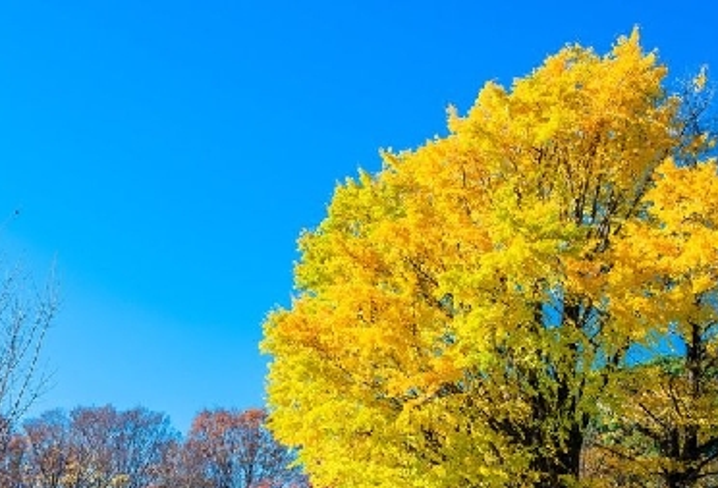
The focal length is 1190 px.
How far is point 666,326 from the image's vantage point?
84.2 ft

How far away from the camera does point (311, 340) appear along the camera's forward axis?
85.6 feet

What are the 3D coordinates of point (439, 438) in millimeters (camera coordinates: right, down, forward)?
(1778, 4334, 26496)

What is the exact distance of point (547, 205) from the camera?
82.1 ft

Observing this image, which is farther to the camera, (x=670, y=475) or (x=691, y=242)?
(x=670, y=475)

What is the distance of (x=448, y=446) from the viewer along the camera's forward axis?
82.8ft

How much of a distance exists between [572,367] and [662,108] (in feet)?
20.8

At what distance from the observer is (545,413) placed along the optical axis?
27.3m

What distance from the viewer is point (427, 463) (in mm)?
25445

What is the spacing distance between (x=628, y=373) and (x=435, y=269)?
486 cm

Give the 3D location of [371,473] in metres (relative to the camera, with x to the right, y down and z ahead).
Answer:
(0.27, 4.90, 25.28)

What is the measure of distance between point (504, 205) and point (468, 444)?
507 centimetres

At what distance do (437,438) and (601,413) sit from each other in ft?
14.5

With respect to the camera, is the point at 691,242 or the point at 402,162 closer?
the point at 691,242

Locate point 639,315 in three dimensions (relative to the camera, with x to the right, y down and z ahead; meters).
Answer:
(5.77, 1.50, 25.19)

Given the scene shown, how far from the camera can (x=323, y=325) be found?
1027 inches

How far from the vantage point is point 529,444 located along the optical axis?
2679cm

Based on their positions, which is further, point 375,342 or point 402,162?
point 402,162

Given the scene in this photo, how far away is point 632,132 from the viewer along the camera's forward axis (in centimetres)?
2783

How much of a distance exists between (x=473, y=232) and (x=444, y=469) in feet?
16.6

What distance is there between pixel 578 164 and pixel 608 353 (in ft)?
14.6
